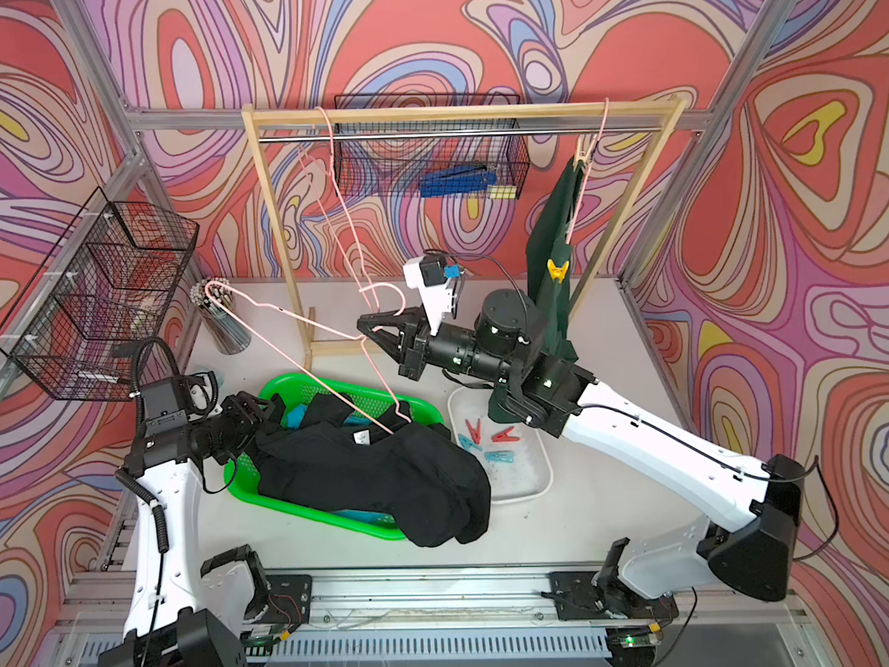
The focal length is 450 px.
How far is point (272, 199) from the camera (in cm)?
69.8
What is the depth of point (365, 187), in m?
1.059
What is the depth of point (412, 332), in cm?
54.8
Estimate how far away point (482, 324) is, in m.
0.479
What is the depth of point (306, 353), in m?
1.043
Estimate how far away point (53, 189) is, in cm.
71.4
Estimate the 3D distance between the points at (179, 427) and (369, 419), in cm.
27.3
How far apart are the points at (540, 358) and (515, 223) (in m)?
0.681
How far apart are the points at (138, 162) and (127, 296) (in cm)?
28.2
